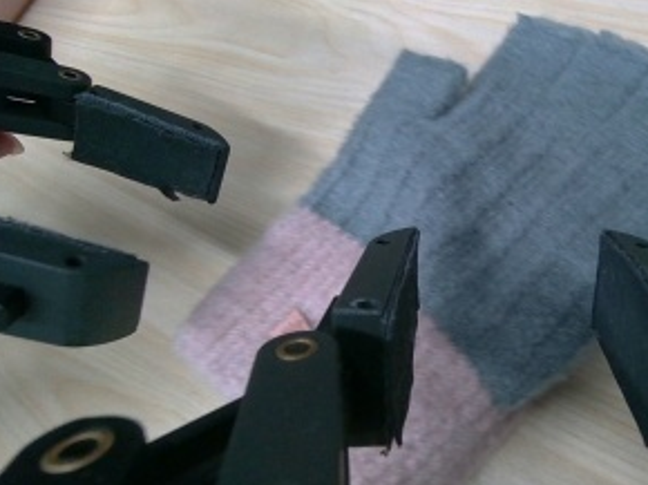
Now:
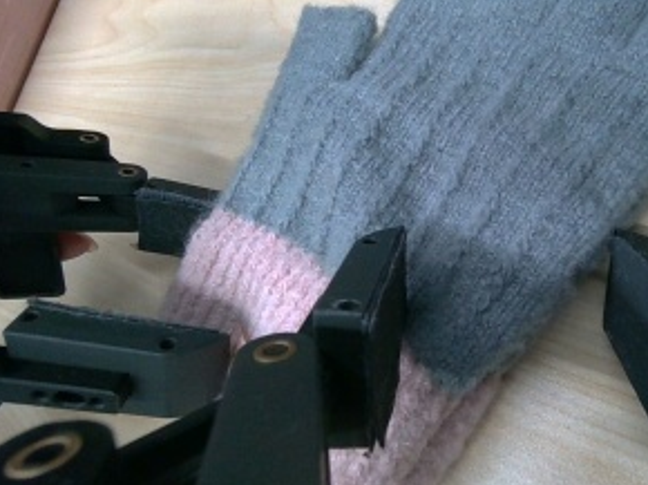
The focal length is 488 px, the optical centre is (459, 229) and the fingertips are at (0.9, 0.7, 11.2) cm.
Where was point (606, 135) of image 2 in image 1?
out of view
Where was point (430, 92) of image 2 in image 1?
[507, 152]
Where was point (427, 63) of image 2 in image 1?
[510, 127]
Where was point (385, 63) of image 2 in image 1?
[472, 116]
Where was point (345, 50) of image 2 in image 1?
[437, 95]
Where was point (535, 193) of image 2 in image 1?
[588, 254]
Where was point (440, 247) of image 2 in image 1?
[500, 284]
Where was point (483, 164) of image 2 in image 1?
[547, 224]
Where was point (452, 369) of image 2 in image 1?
[509, 391]
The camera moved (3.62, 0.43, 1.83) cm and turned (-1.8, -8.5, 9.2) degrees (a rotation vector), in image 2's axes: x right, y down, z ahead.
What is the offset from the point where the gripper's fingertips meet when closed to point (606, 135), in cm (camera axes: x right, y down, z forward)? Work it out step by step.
Match in image 1: out of view, so can't triangulate
Depth ~ 11.0 cm
Right of the camera = (x - centre x) * depth / focal length = (606 - 459) * 11.0 / 488 = 3.3 cm
Down from the camera = (y - centre y) * depth / focal length = (135 - 229) * 11.0 / 488 = -2.1 cm
From the fingertips = (right, down, depth) - fingertips = (3.3, -2.1, 11.0) - (0.9, 0.7, 11.2) = (2.4, -2.8, -0.2) cm
Would closing now pinch that exact spot? no
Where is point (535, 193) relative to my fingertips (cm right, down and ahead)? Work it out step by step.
Match in image 1: (588, 254)
Lens distortion: small
Corrected for the turn = (588, 254) rotated by (1.8, 8.5, -9.2) degrees = (670, 212)
Parallax in x = 670 - 535 = 135 px
Pixels from centre = 670 - 459 = 211 px
Depth = (focal length * move right - pixels from centre * move ahead) / parallax = (488 * 3.62 - 211 * 1.83) / 135 = (1766.56 - 386.13) / 135 = 1380.43 / 135 = 10.2 cm
Right of the camera = (x - centre x) * depth / focal length = (535 - 459) * 10.2 / 488 = 1.6 cm
Down from the camera = (y - centre y) * depth / focal length = (193 - 229) * 10.2 / 488 = -0.8 cm
From the fingertips = (right, down, depth) - fingertips = (1.6, -0.8, 10.2) - (0.9, 0.7, 11.2) = (0.7, -1.5, -1.0) cm
Would closing now pinch that exact spot? maybe
